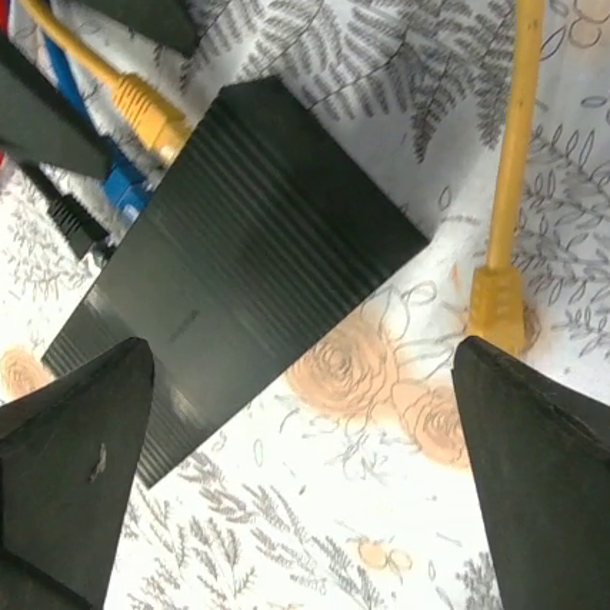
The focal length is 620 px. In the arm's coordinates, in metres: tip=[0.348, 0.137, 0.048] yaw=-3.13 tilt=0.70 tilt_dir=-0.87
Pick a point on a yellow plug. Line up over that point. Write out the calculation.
Yellow plug: at (495, 309)
Where the gripper would land: (337, 320)
Error right in the image: about 0.037 m
Error up in the image: about 0.005 m
Image right, in the arm's axes = (cos(yaw), sin(yaw)) = (cos(-3.13), sin(-3.13)) = (-1.000, -0.012)
Image up, in the arm's axes = (-sin(yaw), cos(yaw)) = (0.012, -1.000)
Move = error right * image right + error up * image up = 0.037 * (-1.000, -0.012) + 0.005 * (0.012, -1.000) = (-0.037, -0.005) m
New position = tip + move = (0.348, 0.137) + (-0.037, -0.005) = (0.311, 0.132) m
Length of the move = sqrt((-0.037)^2 + (-0.005)^2) = 0.037 m
Lined up already (within 0.02 m)? 0.037 >= 0.02, so no
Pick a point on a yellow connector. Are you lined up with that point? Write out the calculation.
Yellow connector: at (155, 117)
Where the gripper would land: (337, 320)
Error right in the image: about -0.066 m
Error up in the image: about 0.049 m
Image right, in the arm's axes = (cos(yaw), sin(yaw)) = (cos(-3.13), sin(-3.13)) = (-1.000, -0.012)
Image up, in the arm's axes = (-sin(yaw), cos(yaw)) = (0.012, -1.000)
Move = error right * image right + error up * image up = -0.066 * (-1.000, -0.012) + 0.049 * (0.012, -1.000) = (0.067, -0.048) m
New position = tip + move = (0.348, 0.137) + (0.067, -0.048) = (0.415, 0.089) m
Length of the move = sqrt(0.067^2 + (-0.048)^2) = 0.082 m
Lined up (within 0.02 m)? 0.082 >= 0.02, so no
